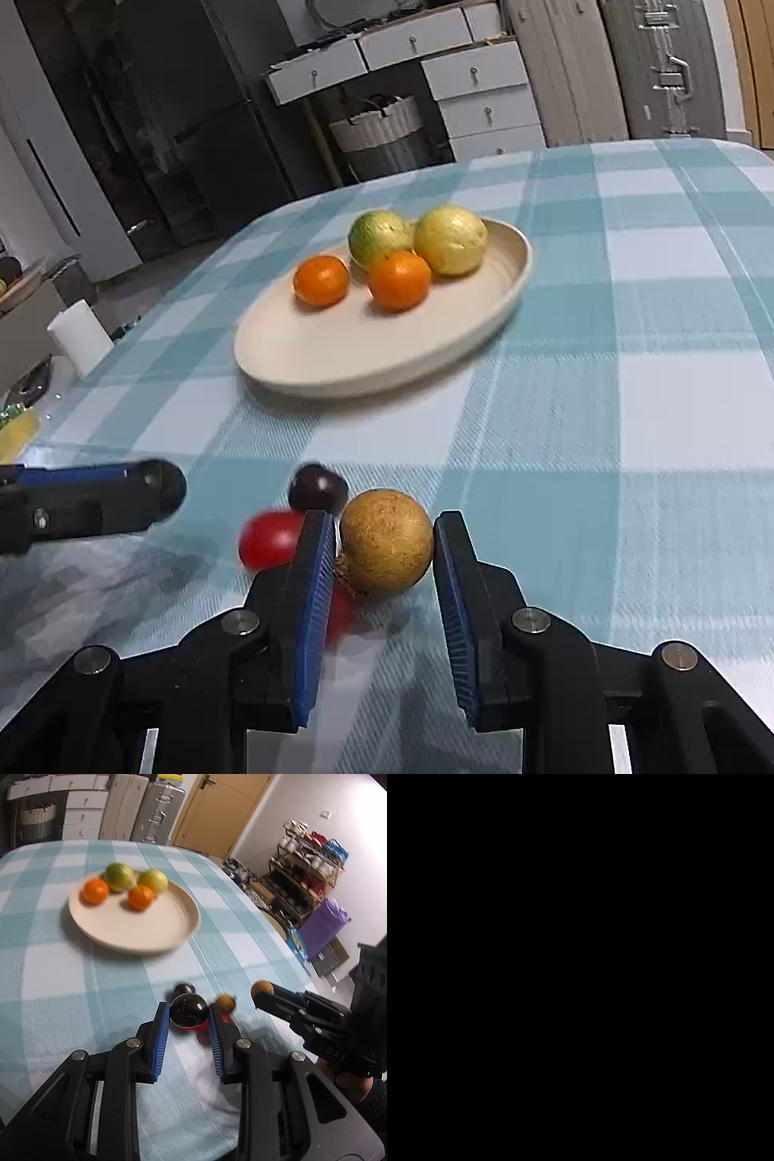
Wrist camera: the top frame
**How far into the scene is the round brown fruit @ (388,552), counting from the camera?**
11.7 centimetres

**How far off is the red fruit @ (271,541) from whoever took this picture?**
18.0 centimetres

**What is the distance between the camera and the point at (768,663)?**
9.9 centimetres

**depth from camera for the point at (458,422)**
23.3 centimetres

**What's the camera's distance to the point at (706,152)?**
41.7 centimetres

